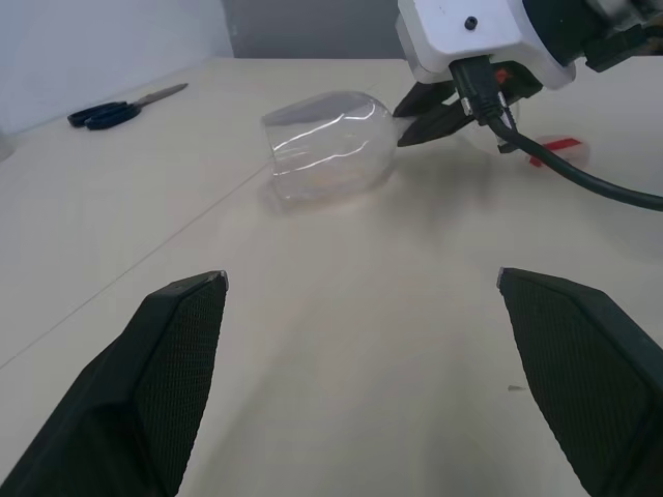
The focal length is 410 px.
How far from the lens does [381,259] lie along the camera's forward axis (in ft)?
0.790

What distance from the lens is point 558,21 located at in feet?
0.604

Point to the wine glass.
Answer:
(328, 144)

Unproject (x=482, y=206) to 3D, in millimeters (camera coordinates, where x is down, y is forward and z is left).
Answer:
(-30, 273, -99)

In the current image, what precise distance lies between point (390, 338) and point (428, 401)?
3.7 centimetres

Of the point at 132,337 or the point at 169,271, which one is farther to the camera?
the point at 169,271

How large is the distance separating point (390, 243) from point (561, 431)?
18.0cm

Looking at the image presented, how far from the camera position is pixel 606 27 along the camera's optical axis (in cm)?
18.4

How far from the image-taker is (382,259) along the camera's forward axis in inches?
9.48

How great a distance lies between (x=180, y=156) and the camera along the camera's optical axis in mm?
414

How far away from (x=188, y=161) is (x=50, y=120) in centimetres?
32.5

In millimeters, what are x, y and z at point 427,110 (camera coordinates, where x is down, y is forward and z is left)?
(-97, 281, -65)

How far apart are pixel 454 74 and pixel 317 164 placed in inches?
4.71

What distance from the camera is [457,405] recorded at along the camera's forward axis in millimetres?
159

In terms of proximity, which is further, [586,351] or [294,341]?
[294,341]

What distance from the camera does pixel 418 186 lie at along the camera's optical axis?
11.77 inches

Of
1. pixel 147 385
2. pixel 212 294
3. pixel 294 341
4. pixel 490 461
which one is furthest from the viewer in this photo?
pixel 294 341

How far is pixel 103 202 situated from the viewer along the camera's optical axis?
13.69 inches
